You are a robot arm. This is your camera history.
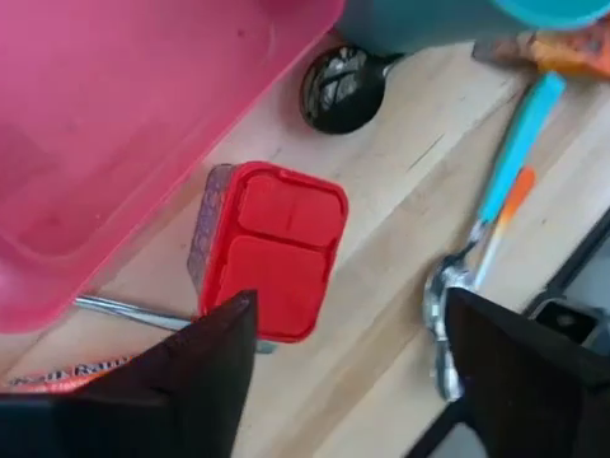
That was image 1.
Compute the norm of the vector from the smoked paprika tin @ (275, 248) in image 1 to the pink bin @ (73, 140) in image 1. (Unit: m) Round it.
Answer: about 0.12 m
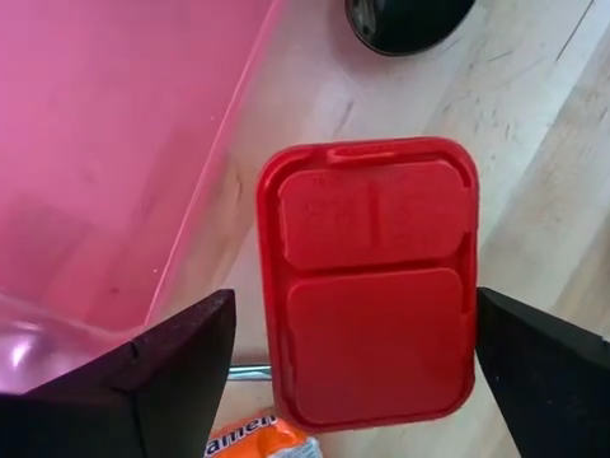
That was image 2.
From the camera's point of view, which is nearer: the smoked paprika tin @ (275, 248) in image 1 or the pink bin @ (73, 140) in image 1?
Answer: the smoked paprika tin
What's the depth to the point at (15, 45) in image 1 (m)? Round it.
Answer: about 0.19 m
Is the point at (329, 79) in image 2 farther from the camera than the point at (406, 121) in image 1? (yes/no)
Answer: no
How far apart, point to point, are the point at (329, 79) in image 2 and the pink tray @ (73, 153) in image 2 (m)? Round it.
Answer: about 0.10 m
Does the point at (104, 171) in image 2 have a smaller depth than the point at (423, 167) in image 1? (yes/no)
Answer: yes
